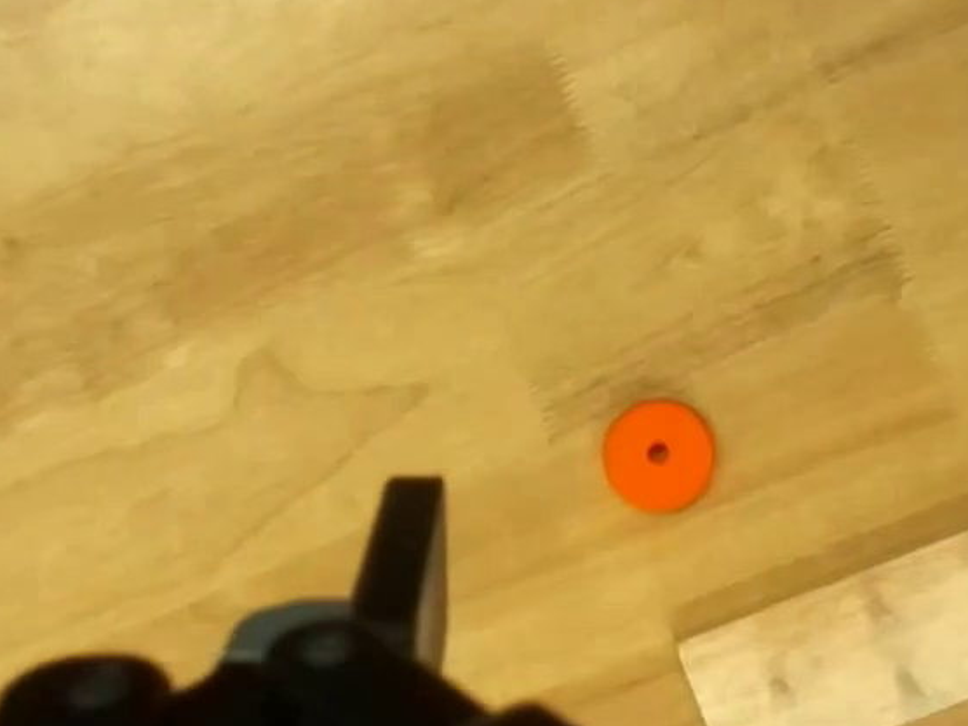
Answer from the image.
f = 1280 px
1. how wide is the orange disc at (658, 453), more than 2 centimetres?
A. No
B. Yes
B
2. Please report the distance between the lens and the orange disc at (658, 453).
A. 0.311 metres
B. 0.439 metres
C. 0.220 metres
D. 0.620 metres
B
